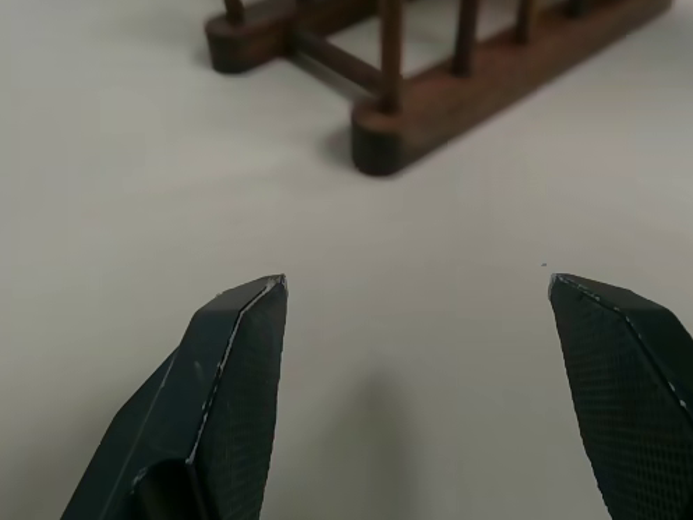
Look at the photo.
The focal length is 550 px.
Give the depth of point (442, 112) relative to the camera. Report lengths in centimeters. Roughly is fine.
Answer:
20cm.
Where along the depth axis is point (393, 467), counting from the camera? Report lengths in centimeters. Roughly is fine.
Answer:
I'd estimate 12cm.
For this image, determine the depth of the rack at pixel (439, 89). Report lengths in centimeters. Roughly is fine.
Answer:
Approximately 20cm.
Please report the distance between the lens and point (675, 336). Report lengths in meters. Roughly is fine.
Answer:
Approximately 0.07m.
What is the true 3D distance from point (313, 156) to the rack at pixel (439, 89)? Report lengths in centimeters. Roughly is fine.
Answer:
Close to 5cm.
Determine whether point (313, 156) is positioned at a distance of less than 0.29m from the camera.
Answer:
Yes
